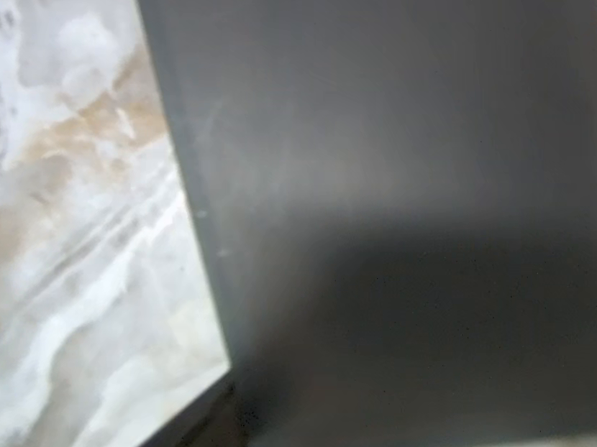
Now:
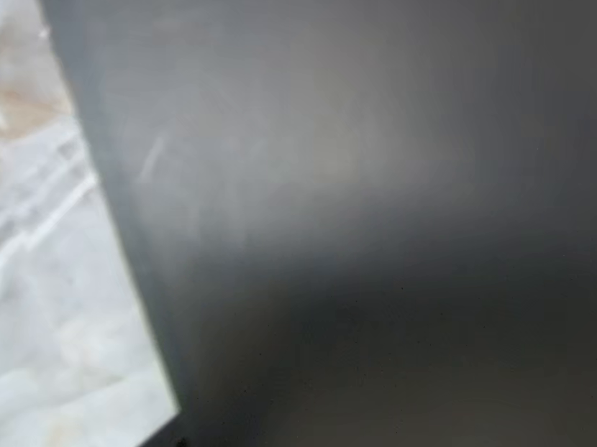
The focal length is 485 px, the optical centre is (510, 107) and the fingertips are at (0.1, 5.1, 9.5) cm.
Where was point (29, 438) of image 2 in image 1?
[147, 422]
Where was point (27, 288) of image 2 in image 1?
[147, 278]
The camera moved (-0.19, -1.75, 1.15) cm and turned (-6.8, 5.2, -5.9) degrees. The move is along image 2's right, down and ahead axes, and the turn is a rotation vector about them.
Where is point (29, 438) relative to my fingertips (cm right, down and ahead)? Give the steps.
Same point in image 1: (147, 422)
Lens distortion: small
Corrected for the turn = (147, 422) rotated by (6.8, -5.2, 5.9) degrees = (71, 325)
Disparity in y = 325 − 438 = -113 px
Pixels from centre = 325 − 107 = 218 px
Depth = (focal length × move down − pixels from centre × move ahead) / disparity = (485 × (-1.75) − 218 × 1.15) / (-113) = (-848.75 − 250.7) / (-113) = -1099.45 / (-113) = 9.7 cm
Right of the camera ≈ -9.7 cm
Down from the camera ≈ 6.2 cm
Offset = (right, down, depth) − fingertips = (-9.7, 6.2, 9.7) − (0.1, 5.1, 9.5) = (-9.8, 1.1, 0.2) cm
If I closed now, would that point be between the fingertips? no
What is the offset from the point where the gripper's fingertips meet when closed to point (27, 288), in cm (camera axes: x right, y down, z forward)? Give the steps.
Same point in image 1: (147, 278)
Lens distortion: small
Corrected for the turn = (147, 278) rotated by (6.8, -5.2, 5.9) degrees = (72, 185)
Disparity in y = 185 − 288 = -103 px
Pixels from centre = 185 − 107 = 78 px
Depth = (focal length × move down − pixels from centre × move ahead) / disparity = (485 × (-1.75) − 78 × 1.15) / (-103) = (-848.75 − 89.7) / (-103) = -938.45 / (-103) = 9.1 cm
Right of the camera ≈ -9.1 cm
Down from the camera ≈ 3.2 cm
Offset = (right, down, depth) − fingertips = (-9.1, 3.2, 9.1) − (0.1, 5.1, 9.5) = (-9.2, -1.9, -0.4) cm
If I closed now, would that point be between the fingertips? no
